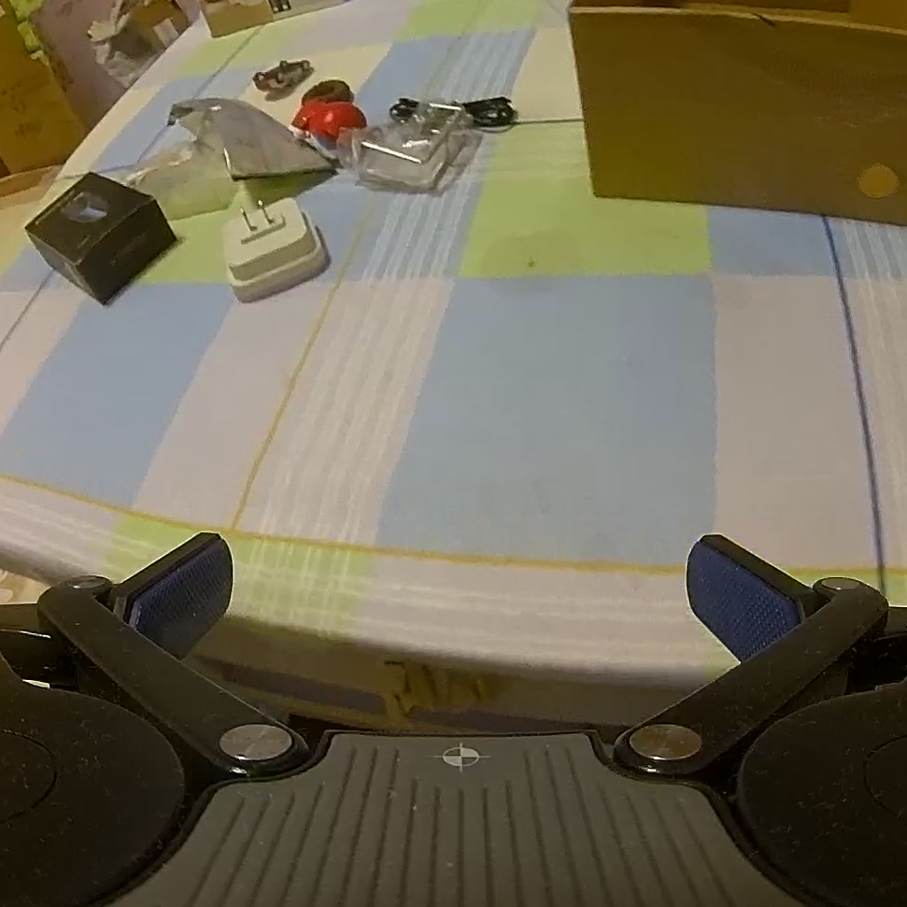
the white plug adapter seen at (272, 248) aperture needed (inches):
2.4
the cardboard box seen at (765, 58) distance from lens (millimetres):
318
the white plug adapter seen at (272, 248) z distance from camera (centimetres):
42.0
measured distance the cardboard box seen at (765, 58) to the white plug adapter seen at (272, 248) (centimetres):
30.8
